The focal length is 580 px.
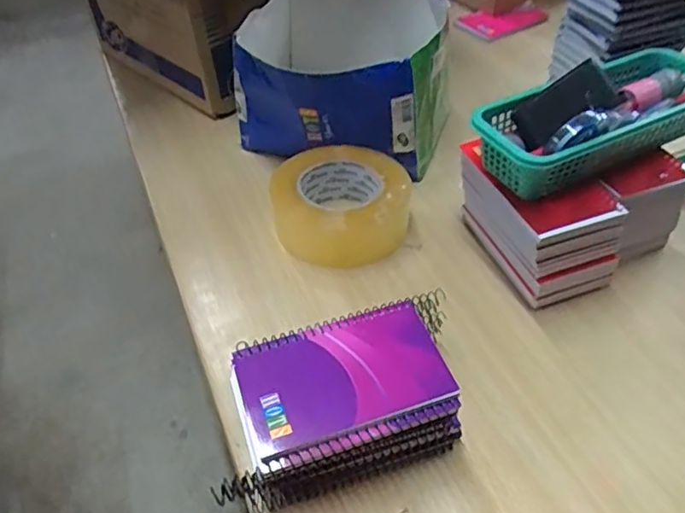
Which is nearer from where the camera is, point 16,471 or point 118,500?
point 118,500

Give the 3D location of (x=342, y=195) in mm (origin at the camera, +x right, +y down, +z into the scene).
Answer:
(0, -65, 623)

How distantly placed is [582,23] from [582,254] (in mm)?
380

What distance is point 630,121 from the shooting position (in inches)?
18.17

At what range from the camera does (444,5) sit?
0.655 meters

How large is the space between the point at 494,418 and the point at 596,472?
0.259 feet

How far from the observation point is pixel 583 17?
2.308 ft

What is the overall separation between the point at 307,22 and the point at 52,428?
4.787 ft

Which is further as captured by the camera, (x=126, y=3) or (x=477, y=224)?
(x=126, y=3)

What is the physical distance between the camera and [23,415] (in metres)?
1.709

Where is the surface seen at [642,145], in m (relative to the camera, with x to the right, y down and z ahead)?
(0.248, -0.092, 0.472)

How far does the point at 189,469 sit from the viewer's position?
1.380m

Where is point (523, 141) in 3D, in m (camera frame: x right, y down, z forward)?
(0.157, -0.100, 0.499)

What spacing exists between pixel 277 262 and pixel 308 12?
1.209ft

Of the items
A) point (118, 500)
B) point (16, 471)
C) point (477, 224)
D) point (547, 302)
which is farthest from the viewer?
point (16, 471)

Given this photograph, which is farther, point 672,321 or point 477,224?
point 477,224

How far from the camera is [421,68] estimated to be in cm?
57.7

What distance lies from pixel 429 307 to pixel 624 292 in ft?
0.703

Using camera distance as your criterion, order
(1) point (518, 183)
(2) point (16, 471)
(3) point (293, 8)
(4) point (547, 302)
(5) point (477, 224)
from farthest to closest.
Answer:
(2) point (16, 471) > (3) point (293, 8) > (5) point (477, 224) > (4) point (547, 302) > (1) point (518, 183)

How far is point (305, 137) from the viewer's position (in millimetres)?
619

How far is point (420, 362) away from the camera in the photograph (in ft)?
1.247

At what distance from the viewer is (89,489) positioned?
1394 millimetres

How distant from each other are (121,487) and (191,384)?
32.8 centimetres
